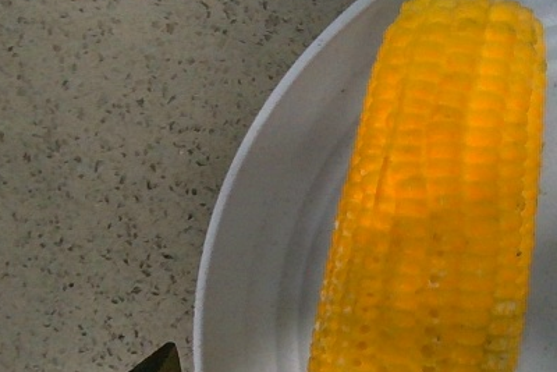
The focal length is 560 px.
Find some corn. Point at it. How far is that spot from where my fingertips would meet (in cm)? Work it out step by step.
Where the fingertips would meet: pixel (392, 355), depth ≈ 10.0 cm
Corn: pixel (424, 294), depth ≈ 11.0 cm
Forward = object depth - fingertip depth = 11.0 - 10.0 = 1.0 cm
Right of the fingertips ≈ 0.7 cm
Down from the fingertips ≈ -1.0 cm
Total distance = √(forward² + right² + down²) = √(1.0² + 0.7² + (-1.0)²) = 1.6 cm
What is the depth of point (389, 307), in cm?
11.2
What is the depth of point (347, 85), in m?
0.136
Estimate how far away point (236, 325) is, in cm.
15.0
